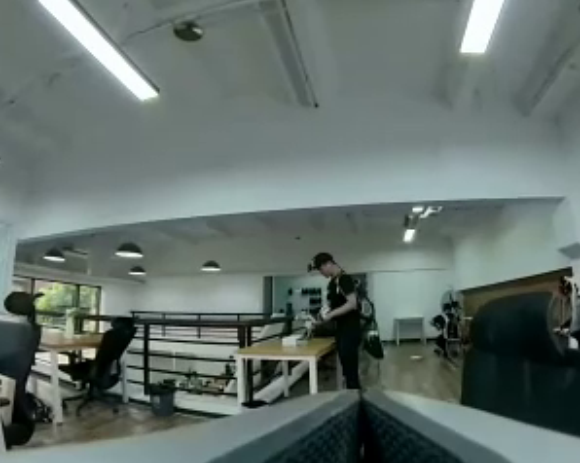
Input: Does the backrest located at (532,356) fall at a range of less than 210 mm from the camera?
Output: no
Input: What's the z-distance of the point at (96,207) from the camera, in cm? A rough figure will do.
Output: 401 cm
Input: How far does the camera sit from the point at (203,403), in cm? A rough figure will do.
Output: 295 cm
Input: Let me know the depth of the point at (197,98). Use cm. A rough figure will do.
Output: 355 cm
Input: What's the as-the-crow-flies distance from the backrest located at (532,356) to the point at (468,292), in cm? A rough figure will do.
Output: 505 cm
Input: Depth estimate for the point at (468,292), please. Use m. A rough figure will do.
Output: 4.71 m
